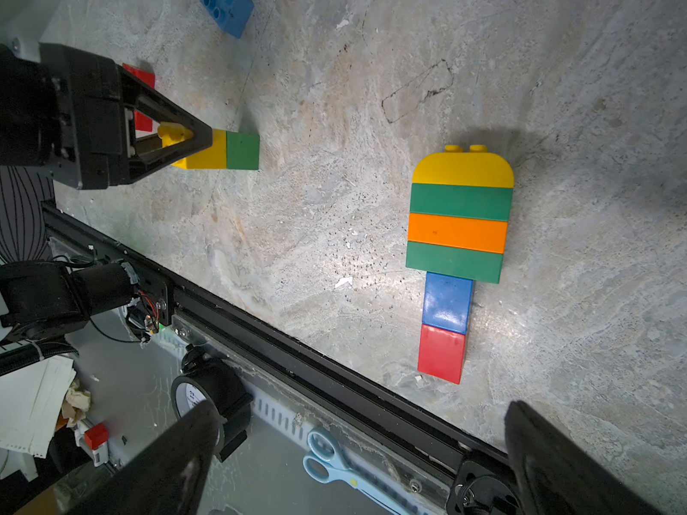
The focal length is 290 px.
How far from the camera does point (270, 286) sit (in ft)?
1.09

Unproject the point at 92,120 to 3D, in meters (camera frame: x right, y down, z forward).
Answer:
(-0.134, -0.069, 0.162)

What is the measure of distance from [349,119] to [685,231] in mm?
232

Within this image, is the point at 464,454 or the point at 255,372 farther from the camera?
the point at 255,372

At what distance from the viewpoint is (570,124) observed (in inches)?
6.83

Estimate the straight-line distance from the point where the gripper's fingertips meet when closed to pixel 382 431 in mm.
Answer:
235

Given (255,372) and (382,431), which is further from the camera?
(255,372)

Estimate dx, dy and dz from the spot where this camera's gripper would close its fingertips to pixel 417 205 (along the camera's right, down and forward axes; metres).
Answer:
(0.047, -0.084, 0.105)

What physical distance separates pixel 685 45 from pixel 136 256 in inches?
23.60

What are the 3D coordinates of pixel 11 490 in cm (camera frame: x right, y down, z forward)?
(-107.9, 70.9, 101.3)

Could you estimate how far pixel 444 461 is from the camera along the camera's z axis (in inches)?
10.41

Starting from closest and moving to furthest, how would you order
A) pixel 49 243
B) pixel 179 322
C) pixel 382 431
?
pixel 382 431 → pixel 179 322 → pixel 49 243

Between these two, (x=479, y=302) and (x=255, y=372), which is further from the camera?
(x=255, y=372)

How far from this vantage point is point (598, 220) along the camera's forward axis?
0.18m

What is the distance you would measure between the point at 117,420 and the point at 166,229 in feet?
1.56

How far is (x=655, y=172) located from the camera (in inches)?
6.24

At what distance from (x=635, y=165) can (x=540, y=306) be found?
0.10 m

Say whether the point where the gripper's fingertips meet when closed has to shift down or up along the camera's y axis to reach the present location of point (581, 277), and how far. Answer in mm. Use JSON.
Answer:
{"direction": "up", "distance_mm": 37}

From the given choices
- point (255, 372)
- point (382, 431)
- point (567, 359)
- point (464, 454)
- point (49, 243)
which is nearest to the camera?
point (567, 359)

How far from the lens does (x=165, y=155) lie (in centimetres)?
21.4

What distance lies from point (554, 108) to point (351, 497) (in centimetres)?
39.0

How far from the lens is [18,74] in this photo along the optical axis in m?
0.15

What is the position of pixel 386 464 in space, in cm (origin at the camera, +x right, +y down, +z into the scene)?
(4.4, 19.4, 29.2)

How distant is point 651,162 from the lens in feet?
0.52

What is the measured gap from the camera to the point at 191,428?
0.09 meters

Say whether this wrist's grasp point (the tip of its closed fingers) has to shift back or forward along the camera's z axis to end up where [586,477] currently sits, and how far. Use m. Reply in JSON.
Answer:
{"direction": "back", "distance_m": 0.031}

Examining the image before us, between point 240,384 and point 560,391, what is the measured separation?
0.35 m
